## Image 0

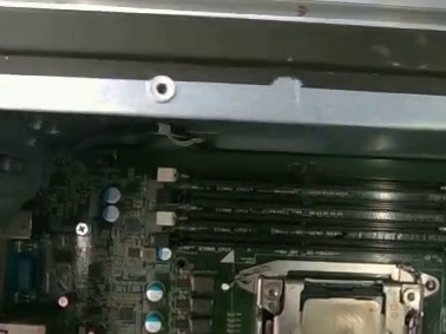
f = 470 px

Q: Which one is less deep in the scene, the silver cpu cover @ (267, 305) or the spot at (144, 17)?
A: The spot at (144, 17).
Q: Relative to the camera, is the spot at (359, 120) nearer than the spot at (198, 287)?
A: Yes.
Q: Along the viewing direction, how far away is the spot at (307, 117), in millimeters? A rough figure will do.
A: ~87 millimeters.
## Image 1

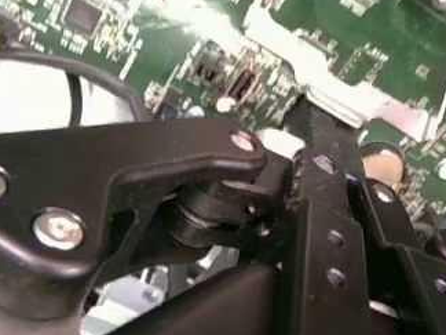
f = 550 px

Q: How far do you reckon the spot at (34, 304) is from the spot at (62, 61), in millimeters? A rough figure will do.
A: ~142 millimeters.
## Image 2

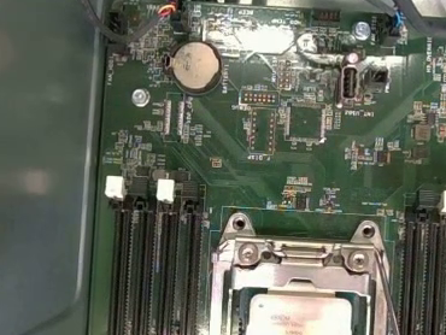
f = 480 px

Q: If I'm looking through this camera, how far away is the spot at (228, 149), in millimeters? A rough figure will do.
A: ~210 millimeters.
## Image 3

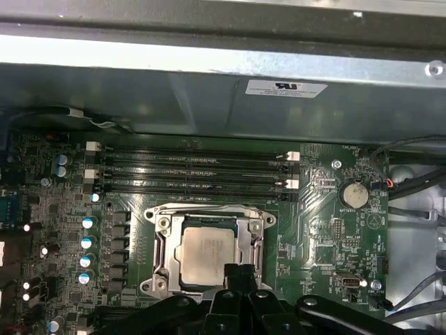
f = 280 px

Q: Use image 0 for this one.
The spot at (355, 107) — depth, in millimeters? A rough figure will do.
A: ~88 millimeters.
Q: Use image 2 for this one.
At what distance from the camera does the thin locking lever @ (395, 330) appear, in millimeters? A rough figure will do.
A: ~194 millimeters.
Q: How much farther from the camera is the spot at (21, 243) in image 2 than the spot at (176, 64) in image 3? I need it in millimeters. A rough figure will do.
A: 89 millimeters.
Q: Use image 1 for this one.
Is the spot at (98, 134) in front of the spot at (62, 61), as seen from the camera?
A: Yes.
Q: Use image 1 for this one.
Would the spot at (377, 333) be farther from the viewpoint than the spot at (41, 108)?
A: No.
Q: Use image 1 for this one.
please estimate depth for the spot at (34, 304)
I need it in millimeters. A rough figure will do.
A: ~69 millimeters.
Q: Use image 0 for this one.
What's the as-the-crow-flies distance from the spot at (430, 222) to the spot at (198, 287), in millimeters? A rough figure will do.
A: ~120 millimeters.
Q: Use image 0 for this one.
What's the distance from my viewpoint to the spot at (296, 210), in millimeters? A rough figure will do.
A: ~234 millimeters.
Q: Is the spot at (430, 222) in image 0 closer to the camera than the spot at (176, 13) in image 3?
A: No.
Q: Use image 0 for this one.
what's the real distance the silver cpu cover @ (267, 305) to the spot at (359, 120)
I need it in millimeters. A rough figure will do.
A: ~160 millimeters.
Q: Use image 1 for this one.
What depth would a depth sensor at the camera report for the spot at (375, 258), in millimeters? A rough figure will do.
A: ~106 millimeters.
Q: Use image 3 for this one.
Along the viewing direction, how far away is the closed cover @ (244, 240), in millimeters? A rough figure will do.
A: ~209 millimeters.
